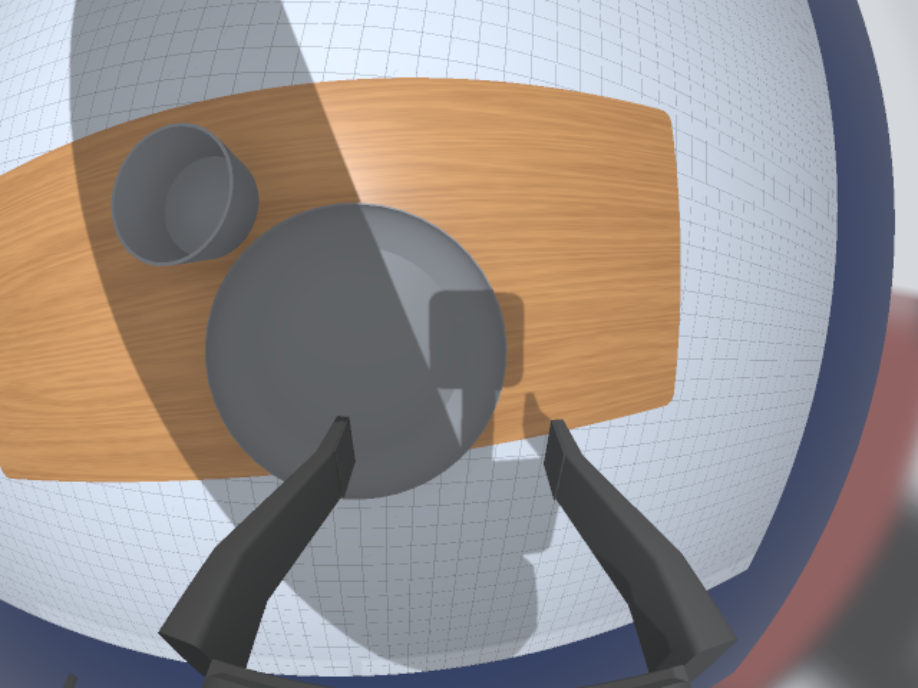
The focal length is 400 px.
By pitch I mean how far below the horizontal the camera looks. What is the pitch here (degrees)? 71
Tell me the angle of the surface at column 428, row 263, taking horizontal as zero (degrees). 22
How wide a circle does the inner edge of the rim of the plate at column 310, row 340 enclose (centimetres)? 18.4
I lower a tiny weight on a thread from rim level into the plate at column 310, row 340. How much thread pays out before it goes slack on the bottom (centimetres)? 1.9
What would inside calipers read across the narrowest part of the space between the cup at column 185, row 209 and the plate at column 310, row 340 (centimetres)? 0.9
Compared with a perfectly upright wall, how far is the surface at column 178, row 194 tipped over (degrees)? 90
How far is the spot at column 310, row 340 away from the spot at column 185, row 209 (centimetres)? 11.9
